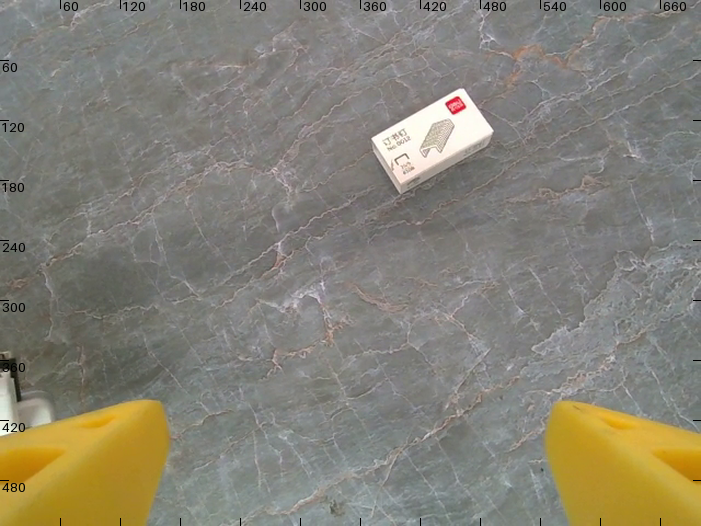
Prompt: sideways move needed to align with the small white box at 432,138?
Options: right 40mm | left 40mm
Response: right 40mm

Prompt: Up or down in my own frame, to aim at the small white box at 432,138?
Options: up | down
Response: up

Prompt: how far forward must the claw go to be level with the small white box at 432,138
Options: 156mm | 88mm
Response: 156mm

